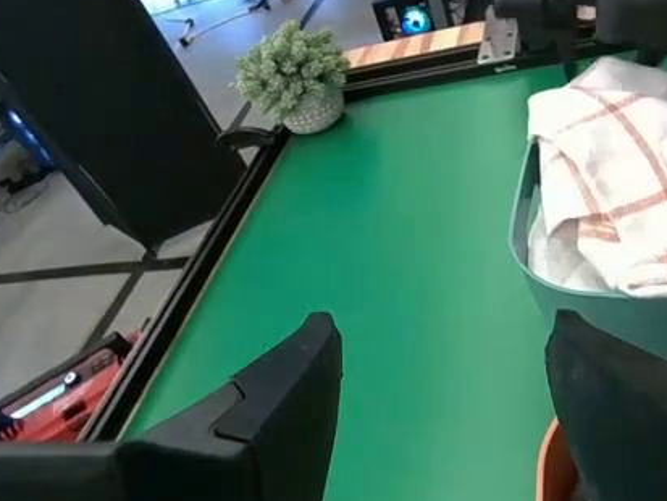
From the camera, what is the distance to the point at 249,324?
0.54m

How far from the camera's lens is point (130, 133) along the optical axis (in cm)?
202.3

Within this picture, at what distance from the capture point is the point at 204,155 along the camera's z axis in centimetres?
216.9

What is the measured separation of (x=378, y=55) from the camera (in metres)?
0.86

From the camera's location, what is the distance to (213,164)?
7.235 feet

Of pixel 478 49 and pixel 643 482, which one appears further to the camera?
pixel 478 49

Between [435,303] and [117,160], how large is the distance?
6.246ft

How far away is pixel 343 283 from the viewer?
0.52m

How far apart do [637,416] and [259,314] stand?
48.9cm

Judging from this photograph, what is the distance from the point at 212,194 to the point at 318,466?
2290 mm

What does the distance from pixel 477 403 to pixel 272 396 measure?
344 millimetres

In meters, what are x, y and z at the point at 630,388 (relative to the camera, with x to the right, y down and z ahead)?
(0.041, 0.019, 0.068)

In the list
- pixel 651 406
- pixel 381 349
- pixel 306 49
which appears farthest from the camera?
pixel 306 49

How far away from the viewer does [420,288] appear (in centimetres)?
48.0

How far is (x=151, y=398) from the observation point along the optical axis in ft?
1.69

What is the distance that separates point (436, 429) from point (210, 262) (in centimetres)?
35.3

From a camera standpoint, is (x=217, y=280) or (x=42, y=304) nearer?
(x=217, y=280)

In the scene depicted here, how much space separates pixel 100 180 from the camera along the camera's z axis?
2.13 m

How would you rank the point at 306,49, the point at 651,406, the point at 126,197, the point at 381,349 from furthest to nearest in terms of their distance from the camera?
the point at 126,197, the point at 306,49, the point at 381,349, the point at 651,406

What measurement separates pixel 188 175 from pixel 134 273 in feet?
1.71

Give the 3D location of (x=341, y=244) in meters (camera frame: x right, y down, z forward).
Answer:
(0.010, -0.006, 0.569)

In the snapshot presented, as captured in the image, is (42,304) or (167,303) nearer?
(167,303)

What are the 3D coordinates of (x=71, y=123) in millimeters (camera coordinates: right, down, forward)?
(-915, -448, 1949)
